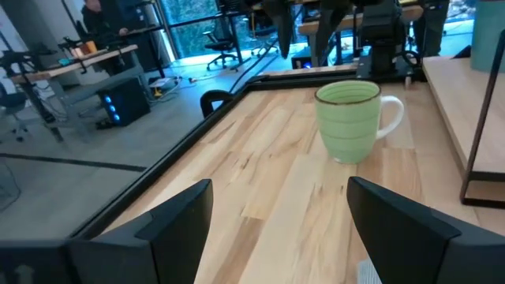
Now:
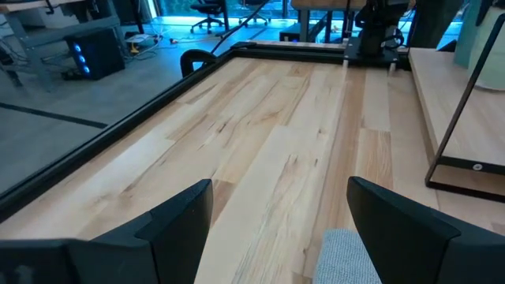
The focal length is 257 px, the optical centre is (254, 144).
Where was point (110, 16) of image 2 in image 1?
[134, 66]
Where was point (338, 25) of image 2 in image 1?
[348, 42]
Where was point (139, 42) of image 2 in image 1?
[161, 86]
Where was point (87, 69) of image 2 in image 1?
[117, 117]
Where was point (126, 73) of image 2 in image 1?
[152, 116]
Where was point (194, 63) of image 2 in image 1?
[213, 103]
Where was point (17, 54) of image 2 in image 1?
[58, 112]
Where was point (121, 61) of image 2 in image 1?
[147, 106]
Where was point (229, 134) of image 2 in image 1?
[252, 169]
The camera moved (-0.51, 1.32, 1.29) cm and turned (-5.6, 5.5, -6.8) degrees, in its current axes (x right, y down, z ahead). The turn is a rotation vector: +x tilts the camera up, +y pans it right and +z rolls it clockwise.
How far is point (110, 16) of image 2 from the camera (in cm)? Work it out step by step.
In image 1: (134, 66)
Lens distortion: small
Corrected for the turn = (134, 66) rotated by (5.6, -5.5, 6.8) degrees = (110, 16)
Disparity in x = 110 - 110 = 0 px, too small to triangulate
Estimated depth ~ 315.4 cm
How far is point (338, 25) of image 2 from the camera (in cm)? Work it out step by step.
In image 1: (348, 42)
Lens distortion: small
Corrected for the turn = (348, 42) rotated by (5.6, -5.5, 6.8) degrees = (337, 26)
Disparity in x = 337 - 338 = -1 px, too small to triangulate
Estimated depth ~ 301.2 cm
